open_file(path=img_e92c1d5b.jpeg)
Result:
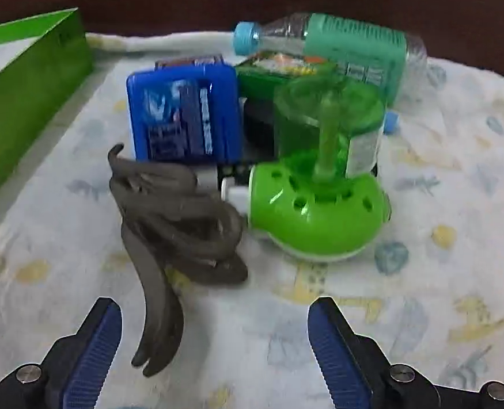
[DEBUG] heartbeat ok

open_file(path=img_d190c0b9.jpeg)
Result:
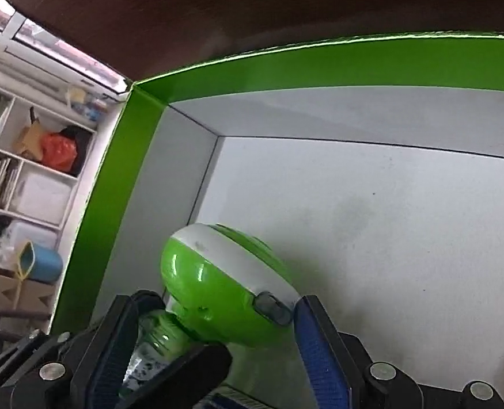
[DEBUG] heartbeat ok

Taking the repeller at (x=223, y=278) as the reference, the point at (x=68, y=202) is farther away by 180.5 centimetres.
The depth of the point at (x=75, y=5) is 16.3 centimetres.
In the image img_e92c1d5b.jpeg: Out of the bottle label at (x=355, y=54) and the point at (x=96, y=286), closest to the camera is the point at (x=96, y=286).
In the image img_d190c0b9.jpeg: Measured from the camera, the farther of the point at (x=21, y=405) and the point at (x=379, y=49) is the point at (x=379, y=49).
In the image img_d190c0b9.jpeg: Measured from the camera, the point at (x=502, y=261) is 10.1 centimetres away.
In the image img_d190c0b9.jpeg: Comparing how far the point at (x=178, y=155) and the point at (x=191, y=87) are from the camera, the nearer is the point at (x=191, y=87).
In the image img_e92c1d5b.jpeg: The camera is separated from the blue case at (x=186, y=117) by 17.1 centimetres.
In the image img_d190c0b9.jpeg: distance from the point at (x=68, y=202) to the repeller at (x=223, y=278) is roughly 210.0 centimetres
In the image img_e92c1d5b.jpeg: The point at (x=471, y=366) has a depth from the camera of 13.2 centimetres.
